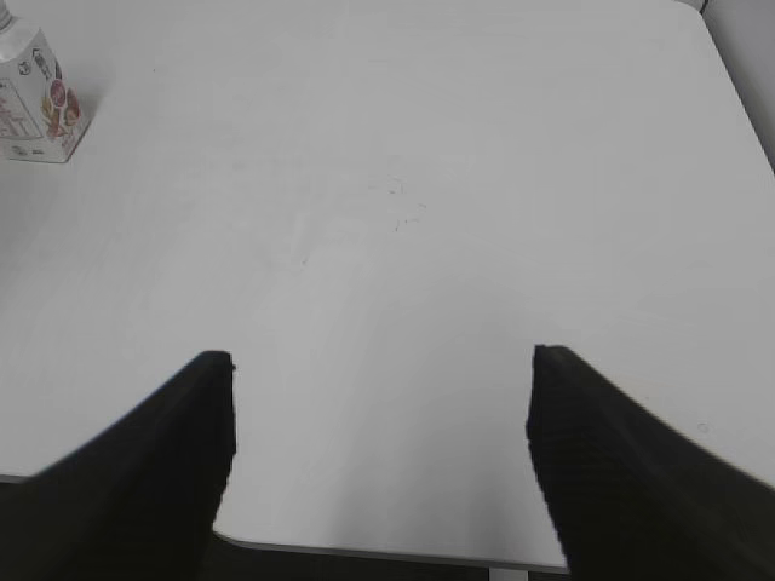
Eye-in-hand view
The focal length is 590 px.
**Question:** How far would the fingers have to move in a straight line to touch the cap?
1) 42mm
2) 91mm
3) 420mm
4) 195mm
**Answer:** 3

